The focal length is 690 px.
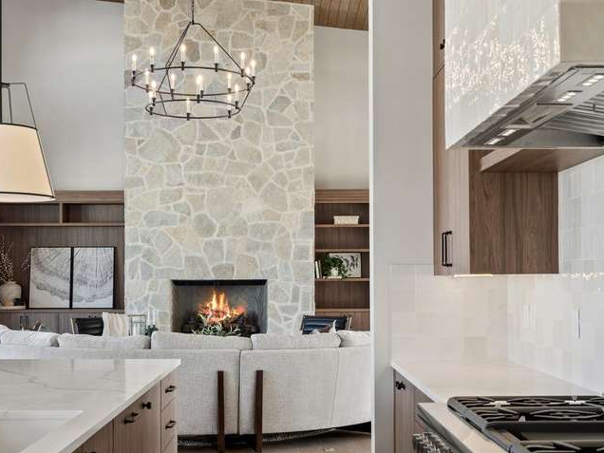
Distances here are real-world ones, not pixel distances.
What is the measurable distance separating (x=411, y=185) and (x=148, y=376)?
1.65 m

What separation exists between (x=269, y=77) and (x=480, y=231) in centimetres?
614

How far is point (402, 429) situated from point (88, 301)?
6.29m

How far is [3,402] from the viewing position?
2181mm

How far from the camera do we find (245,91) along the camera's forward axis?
8344mm

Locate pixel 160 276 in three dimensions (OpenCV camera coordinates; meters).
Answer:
(-1.73, 0.61, 8.27)

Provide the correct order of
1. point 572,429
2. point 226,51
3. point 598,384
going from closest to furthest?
point 572,429 < point 598,384 < point 226,51

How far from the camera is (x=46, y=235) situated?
28.7 feet

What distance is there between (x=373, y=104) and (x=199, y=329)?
206 inches

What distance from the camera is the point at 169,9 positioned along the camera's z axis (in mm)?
8592

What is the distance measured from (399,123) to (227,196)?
5.05m

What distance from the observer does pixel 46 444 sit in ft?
5.27

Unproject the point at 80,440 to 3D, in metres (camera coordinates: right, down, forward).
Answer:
(-0.57, 0.54, 1.70)

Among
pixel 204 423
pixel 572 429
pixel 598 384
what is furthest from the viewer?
pixel 204 423

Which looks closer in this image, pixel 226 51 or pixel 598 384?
pixel 598 384

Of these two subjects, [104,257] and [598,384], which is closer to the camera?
[598,384]

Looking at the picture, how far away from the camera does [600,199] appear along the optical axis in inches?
97.6

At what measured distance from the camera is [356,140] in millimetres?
9104

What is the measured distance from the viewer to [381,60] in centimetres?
360

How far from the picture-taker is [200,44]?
8.60 m

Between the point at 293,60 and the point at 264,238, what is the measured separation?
225 cm

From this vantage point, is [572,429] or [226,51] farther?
[226,51]

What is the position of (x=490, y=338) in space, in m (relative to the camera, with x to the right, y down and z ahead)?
(0.93, 0.56, 3.41)
